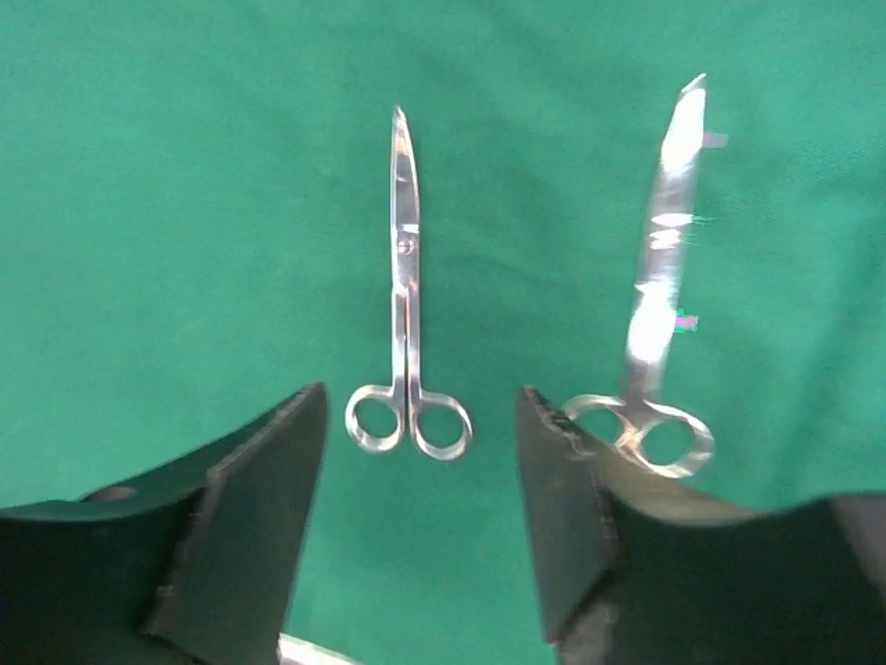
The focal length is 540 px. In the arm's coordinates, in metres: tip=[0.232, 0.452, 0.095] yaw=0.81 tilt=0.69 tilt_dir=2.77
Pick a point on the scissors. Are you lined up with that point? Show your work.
Scissors: at (404, 395)
Going straight down, the gripper lands at: (479, 342)
Error right in the image ≈ -0.031 m
Error up in the image ≈ -0.025 m
Image right, in the arm's axes = (cos(yaw), sin(yaw)) = (cos(0.81), sin(0.81)) = (0.689, 0.724)
Image up, in the arm's axes = (-sin(yaw), cos(yaw)) = (-0.724, 0.689)
Move = error right × image right + error up × image up = -0.031 × (0.689, 0.724) + (-0.025) × (-0.724, 0.689) = (-0.003, -0.040) m
Target = tip + move = (0.232, 0.452) + (-0.003, -0.040) = (0.229, 0.412) m
Length of the move = √((-0.003)² + (-0.040)²) = 0.040 m
Lined up (within 0.02 m)? 0.040 ≥ 0.02, so no
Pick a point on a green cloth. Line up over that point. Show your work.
Green cloth: at (195, 269)
Going straight down, the gripper lands at: (479, 342)
Error right in the image ≈ -0.127 m
Error up in the image ≈ 0.023 m
Image right, in the arm's axes = (cos(yaw), sin(yaw)) = (cos(0.81), sin(0.81)) = (0.689, 0.724)
Image up, in the arm's axes = (-sin(yaw), cos(yaw)) = (-0.724, 0.689)
Move = error right × image right + error up × image up = -0.127 × (0.689, 0.724) + 0.023 × (-0.724, 0.689) = (-0.104, -0.076) m
Target = tip + move = (0.232, 0.452) + (-0.104, -0.076) = (0.128, 0.376) m
Length of the move = √((-0.104)² + (-0.076)²) = 0.129 m
Lined up before the move (within 0.02 m)? 0.129 ≥ 0.02, so no
